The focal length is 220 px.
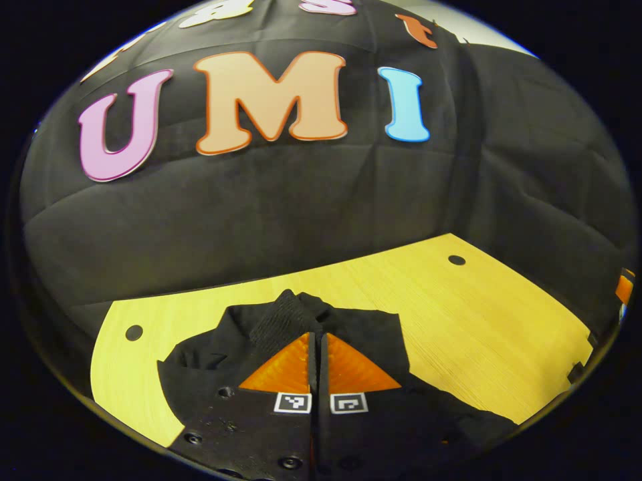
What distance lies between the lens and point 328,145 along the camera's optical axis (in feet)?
1.437

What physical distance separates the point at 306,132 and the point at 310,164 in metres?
0.084

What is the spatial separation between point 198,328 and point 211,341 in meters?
0.068

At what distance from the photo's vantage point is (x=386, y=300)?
1.366ft

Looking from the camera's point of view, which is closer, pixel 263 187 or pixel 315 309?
pixel 315 309

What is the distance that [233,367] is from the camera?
255mm

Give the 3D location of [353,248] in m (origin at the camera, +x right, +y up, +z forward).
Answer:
(0.093, -0.025, 0.599)

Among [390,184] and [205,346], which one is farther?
[390,184]

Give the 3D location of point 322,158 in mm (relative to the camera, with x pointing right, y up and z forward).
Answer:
(2, 213, 452)

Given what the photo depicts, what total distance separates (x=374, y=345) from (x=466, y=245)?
0.550 metres

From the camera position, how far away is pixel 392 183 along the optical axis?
0.531 meters

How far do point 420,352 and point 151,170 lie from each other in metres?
0.670

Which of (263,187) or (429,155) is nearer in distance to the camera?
(263,187)

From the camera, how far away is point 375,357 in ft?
0.930

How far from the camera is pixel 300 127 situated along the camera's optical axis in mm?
398

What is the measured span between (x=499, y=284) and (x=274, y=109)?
2.380ft

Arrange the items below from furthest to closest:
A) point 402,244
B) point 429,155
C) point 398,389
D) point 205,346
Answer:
point 402,244, point 429,155, point 205,346, point 398,389

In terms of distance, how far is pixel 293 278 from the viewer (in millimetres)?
513

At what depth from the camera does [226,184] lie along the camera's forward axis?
41.3 centimetres

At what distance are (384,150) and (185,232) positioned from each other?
0.537 metres

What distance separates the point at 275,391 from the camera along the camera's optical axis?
6.9cm

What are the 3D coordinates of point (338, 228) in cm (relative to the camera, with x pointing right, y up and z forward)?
(4.7, 3.5, 55.3)

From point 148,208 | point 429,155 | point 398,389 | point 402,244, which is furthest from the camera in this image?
point 402,244
